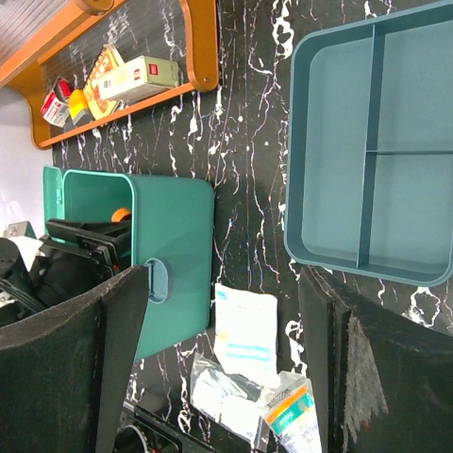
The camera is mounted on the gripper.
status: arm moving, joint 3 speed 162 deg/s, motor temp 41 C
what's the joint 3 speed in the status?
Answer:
Joint 3 speed is 162 deg/s.
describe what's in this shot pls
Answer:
A wrist-camera view of a dark countertop with a divided tray, a green bin holding black items, some plastic packets and a wooden rack with small packages, with dark gripper fingers in the foreground.
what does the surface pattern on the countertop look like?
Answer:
It's black with white, marble-like veins running through it.
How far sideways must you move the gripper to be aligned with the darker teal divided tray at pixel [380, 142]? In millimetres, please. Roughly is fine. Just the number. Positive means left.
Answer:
-135
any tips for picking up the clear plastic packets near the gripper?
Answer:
Pinch an edge gently, don't crush.
